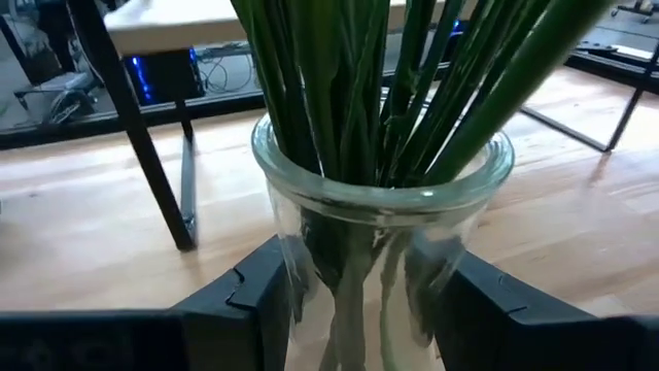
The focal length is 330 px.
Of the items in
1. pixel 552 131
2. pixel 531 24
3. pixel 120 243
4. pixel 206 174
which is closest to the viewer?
pixel 531 24

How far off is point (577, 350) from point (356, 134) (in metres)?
0.049

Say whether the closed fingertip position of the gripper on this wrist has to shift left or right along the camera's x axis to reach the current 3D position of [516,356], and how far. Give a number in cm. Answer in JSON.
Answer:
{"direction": "right", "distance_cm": 2.2}

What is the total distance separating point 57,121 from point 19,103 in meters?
3.266

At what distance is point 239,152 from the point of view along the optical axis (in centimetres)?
35.6

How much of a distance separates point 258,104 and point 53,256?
282mm

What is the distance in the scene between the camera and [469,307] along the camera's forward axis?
0.236 feet

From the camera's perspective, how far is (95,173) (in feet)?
1.080

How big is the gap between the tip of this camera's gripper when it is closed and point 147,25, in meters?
0.147

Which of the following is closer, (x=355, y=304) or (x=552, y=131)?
(x=355, y=304)

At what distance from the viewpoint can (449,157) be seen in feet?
0.211

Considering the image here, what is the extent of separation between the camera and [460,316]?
76 millimetres

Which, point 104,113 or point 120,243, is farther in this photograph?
point 104,113

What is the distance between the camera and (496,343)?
2.46 inches

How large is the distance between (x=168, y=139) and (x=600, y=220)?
42.3 centimetres

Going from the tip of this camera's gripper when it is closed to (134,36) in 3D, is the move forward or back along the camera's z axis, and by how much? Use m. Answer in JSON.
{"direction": "forward", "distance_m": 0.050}

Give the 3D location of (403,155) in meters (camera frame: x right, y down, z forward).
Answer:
(0.015, -0.007, 0.068)

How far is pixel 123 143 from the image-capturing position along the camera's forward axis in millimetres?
379

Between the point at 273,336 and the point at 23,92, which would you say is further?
the point at 23,92

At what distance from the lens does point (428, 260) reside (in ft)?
0.223

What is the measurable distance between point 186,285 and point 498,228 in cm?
22.4

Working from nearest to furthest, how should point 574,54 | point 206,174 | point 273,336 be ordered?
point 273,336
point 206,174
point 574,54

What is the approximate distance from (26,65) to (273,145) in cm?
389.0

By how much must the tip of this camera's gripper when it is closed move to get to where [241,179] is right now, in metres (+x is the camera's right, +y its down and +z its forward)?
(-0.095, -0.027, 0.204)

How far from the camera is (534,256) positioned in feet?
0.742

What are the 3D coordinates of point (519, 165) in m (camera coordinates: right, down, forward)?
(0.179, -0.022, 0.317)

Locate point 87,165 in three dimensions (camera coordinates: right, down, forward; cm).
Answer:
(-25.4, -2.4, 34.2)
